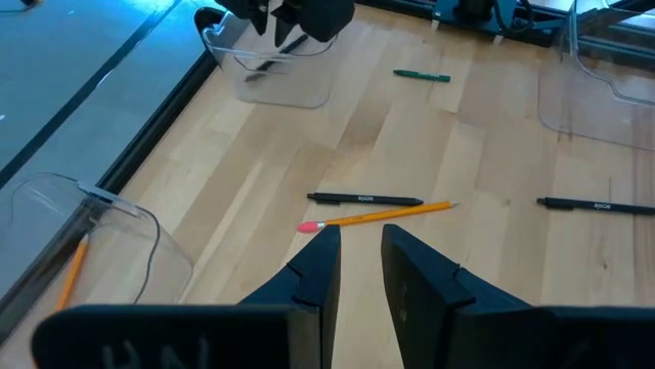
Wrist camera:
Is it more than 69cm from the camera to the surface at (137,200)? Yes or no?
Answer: No.
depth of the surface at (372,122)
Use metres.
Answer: 0.479
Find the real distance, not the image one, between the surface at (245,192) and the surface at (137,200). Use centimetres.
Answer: 14.1
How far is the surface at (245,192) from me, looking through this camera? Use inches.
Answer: 17.0
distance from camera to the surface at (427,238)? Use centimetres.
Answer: 39.6
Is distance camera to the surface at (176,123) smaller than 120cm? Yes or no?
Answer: Yes.
